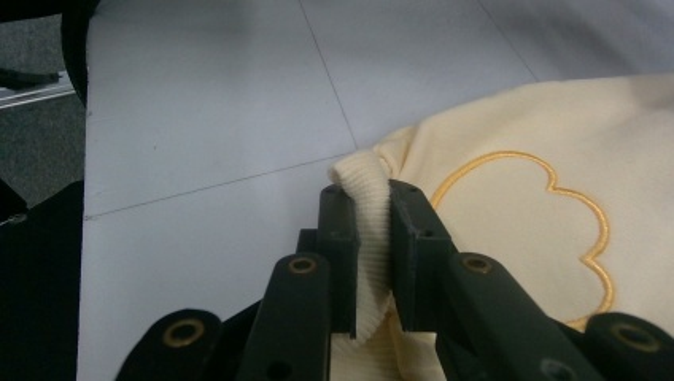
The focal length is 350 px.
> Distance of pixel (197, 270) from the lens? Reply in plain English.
Looks like 0.12 m.
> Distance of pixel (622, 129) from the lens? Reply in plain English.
Looks like 0.11 m.
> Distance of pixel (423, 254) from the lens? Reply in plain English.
Looks like 0.07 m.
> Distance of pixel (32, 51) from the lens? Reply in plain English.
Looks like 1.03 m.
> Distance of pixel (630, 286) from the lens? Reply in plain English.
Looks like 0.09 m.
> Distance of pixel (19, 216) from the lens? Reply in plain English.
Looks like 0.22 m.
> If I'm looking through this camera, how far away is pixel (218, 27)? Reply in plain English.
Approximately 0.17 m.
